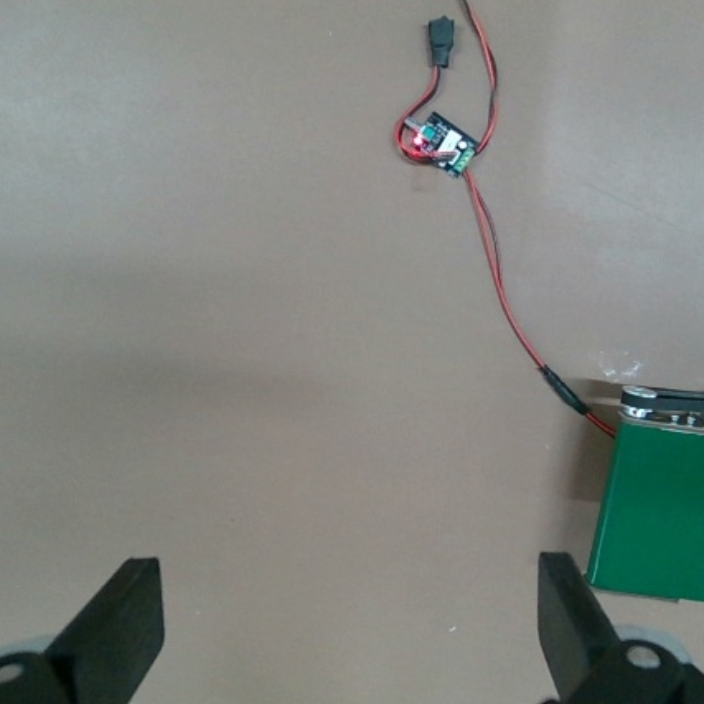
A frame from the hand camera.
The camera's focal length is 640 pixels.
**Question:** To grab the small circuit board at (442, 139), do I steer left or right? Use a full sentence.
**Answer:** The small circuit board at (442, 139) is positioned to the gripper's right.

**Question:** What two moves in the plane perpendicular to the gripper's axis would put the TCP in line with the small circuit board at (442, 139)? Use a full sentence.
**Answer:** In the gripper frame, pointing the fingers straight at the small circuit board at (442, 139) calls for a shift of 5.0 centimeters to the right and 18.8 centimeters up.

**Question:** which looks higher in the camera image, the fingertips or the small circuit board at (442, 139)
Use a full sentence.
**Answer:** In the camera image, the small circuit board at (442, 139) appears higher than the fingertips.

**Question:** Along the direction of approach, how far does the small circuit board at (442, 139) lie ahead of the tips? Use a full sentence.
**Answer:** In the gripper's forward direction, the gap from the tips to the small circuit board at (442, 139) measures 39.2 centimeters.

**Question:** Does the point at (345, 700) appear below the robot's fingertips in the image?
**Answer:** Yes.

